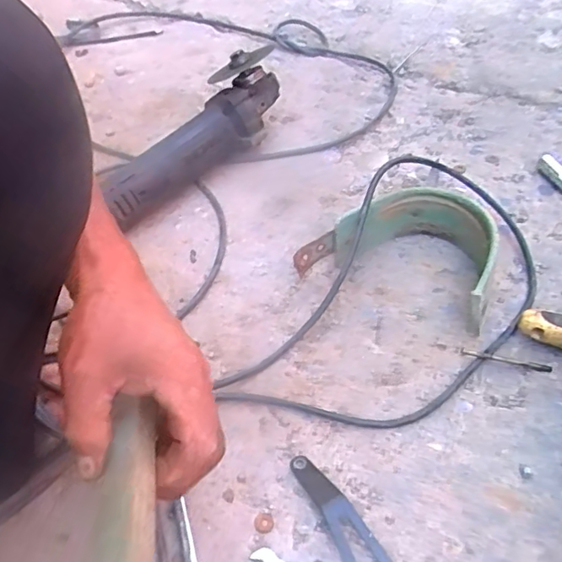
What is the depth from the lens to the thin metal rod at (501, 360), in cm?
52.0
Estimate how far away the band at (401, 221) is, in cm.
57.0
